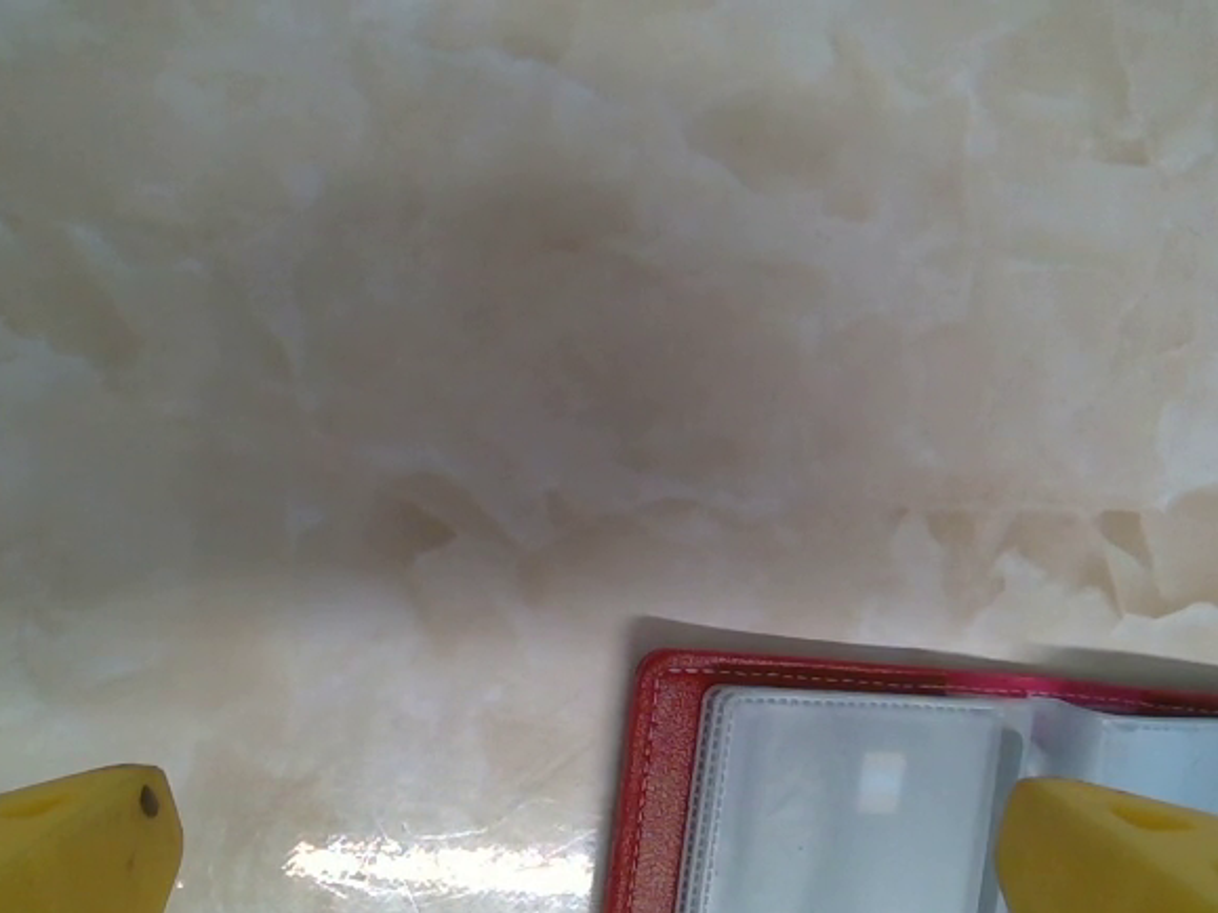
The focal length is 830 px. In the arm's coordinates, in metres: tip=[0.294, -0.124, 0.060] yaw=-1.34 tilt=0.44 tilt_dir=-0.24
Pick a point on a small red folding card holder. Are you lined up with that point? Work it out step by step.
Small red folding card holder: pixel (672, 684)
Where the gripper would land: (528, 694)
Error right in the image: about 0.025 m
Error up in the image: about 0.001 m
Image right, in the arm's axes = (cos(yaw), sin(yaw)) = (cos(-1.34), sin(-1.34)) = (0.229, -0.973)
Image up, in the arm's axes = (-sin(yaw), cos(yaw)) = (0.973, 0.229)
Move = error right * image right + error up * image up = 0.025 * (0.229, -0.973) + 0.001 * (0.973, 0.229) = (0.007, -0.024) m
Goal = tip + move = (0.294, -0.124) + (0.007, -0.024) = (0.301, -0.148) m
Length of the move = sqrt(0.007^2 + (-0.024)^2) = 0.025 m
Lined up (within 0.02 m)? 0.025 >= 0.02, so no
